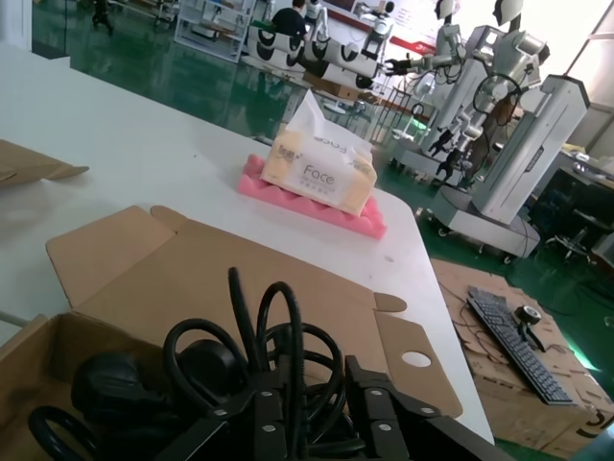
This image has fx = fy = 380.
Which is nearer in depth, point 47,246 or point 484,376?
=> point 47,246
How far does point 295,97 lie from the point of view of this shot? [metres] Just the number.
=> 1.79
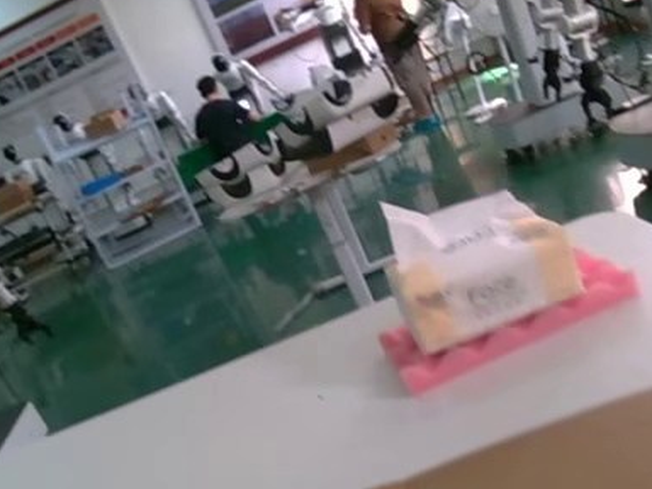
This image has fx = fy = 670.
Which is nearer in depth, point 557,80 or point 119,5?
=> point 557,80
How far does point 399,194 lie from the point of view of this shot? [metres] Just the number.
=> 4.02
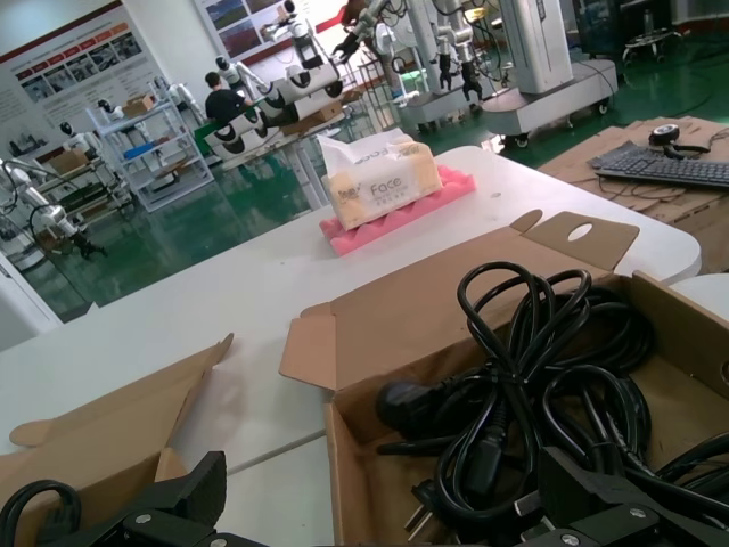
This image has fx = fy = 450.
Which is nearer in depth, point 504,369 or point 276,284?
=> point 504,369
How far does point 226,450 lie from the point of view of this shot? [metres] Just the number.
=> 0.40
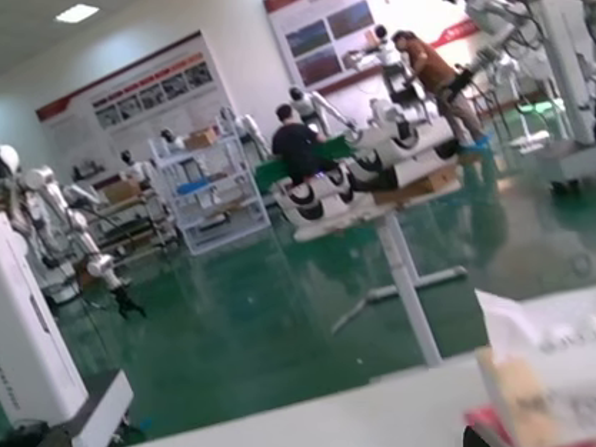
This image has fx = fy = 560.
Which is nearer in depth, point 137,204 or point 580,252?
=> point 580,252
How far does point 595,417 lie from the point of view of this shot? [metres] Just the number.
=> 0.51
